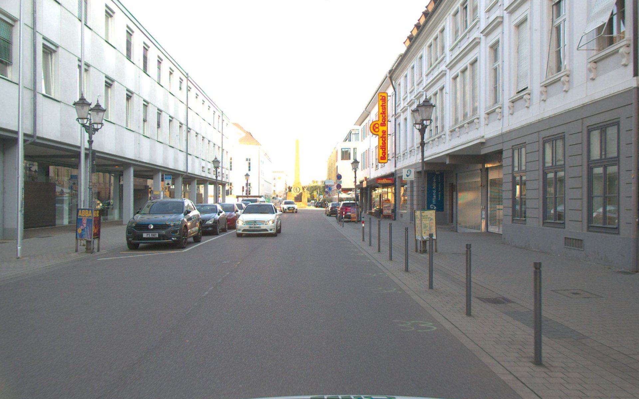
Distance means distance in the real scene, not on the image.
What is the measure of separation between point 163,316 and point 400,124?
35306mm

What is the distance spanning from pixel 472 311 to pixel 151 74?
3182cm

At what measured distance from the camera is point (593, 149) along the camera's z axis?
13556mm

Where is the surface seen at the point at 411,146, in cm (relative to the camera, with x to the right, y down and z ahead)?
(592, -320, 3650)

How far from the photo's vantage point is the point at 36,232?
23489 mm

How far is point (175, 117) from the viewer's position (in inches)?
1627

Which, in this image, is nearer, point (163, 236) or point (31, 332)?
point (31, 332)

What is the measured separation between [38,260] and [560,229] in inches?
555

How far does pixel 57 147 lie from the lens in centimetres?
2245

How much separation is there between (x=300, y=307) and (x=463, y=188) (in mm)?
26301

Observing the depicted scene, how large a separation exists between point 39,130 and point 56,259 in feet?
26.1

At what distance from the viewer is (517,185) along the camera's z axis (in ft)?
60.5

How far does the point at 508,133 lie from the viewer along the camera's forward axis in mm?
18999

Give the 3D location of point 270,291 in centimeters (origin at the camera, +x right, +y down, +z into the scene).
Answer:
(-92, 153, 906)

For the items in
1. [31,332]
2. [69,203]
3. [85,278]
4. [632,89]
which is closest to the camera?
[31,332]

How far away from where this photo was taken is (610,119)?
1262 cm

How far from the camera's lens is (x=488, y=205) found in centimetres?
2670

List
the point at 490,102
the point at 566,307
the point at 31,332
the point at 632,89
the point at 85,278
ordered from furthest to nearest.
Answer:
the point at 490,102 > the point at 632,89 > the point at 85,278 > the point at 566,307 > the point at 31,332

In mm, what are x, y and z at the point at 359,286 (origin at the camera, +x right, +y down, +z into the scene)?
(637, 1570, 9812)

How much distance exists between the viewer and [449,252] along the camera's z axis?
16.0 meters

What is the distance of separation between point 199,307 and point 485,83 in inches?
670

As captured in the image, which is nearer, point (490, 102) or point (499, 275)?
point (499, 275)
